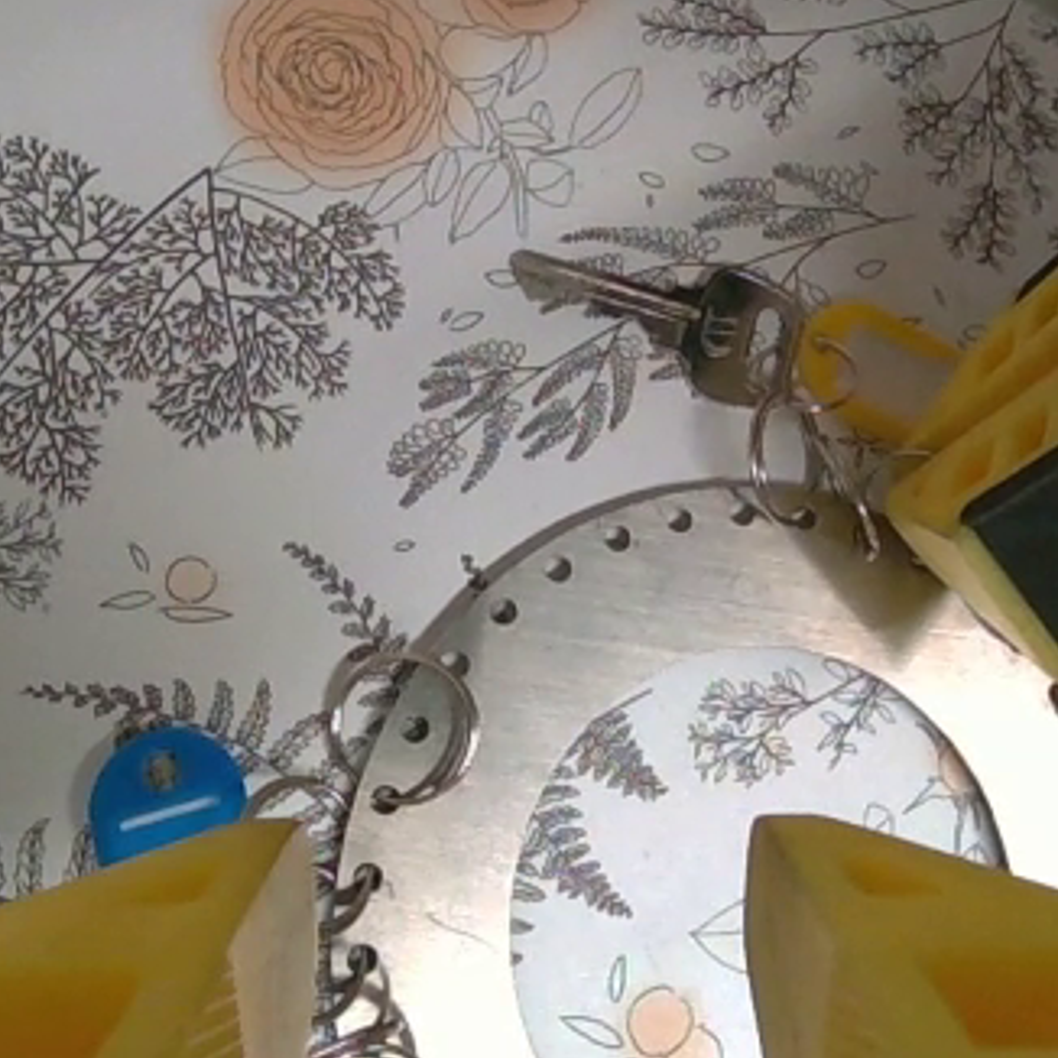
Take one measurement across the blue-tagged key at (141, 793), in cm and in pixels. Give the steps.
Actual size ~ 2.2 cm
Edge pixels: (87, 813), (234, 760)
Size in the image = sqrt((234 - 87)**2 + (813 - 760)**2) = 156 px
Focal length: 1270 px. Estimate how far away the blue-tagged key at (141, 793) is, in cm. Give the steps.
Distance from the camera = focal length * actual size / size in the image = 1270 * 2.2 / 156 = 17.9 cm
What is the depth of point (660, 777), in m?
0.204
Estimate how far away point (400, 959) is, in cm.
18.9
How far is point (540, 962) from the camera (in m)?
0.193
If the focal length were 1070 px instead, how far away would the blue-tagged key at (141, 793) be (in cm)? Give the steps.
Distance from the camera = focal length * actual size / size in the image = 1070 * 2.2 / 156 = 15.1 cm
